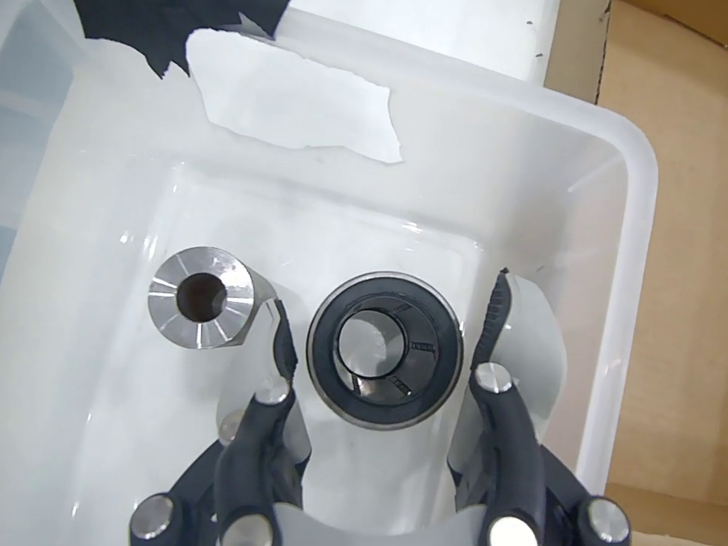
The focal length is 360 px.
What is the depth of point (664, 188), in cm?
21.3
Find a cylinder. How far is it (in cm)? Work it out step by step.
Position in the image: (230, 315)
Edge pixels: (174, 343), (234, 256)
Span in pixels = √((234 − 174)² + (343 − 256)²) = 106 px
Physical span ≈ 3.8 cm
Distance = focal length × physical span / span in pixels = 360 × 3.8 / 106 = 12.9 cm
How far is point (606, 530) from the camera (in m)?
0.07
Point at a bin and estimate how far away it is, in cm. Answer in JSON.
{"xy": [626, 167], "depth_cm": 10.2}
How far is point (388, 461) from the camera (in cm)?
18.2
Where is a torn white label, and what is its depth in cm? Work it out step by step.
Position in the image: (288, 100)
Edge pixels: (189, 68), (395, 132)
Span in pixels = √((395 − 189)² + (132 − 68)²) = 216 px
Physical span ≈ 7.2 cm
Distance = focal length × physical span / span in pixels = 360 × 7.2 / 216 = 12.0 cm
